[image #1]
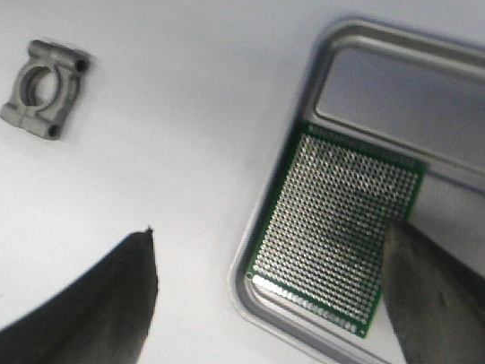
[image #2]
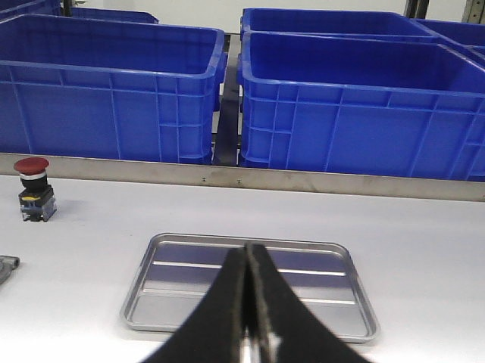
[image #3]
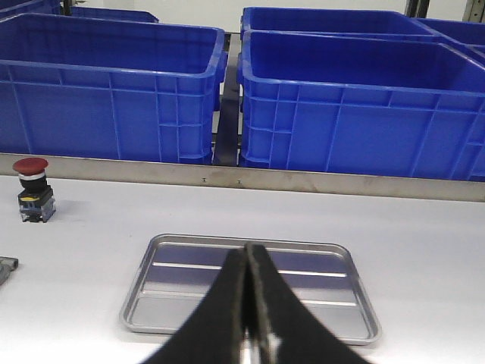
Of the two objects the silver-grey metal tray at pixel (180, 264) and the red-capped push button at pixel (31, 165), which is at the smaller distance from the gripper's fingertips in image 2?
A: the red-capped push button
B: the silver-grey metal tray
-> B
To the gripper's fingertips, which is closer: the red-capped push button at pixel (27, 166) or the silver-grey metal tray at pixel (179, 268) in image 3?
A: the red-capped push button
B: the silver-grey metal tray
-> B
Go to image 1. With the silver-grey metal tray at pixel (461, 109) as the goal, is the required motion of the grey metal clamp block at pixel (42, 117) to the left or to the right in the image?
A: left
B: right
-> B
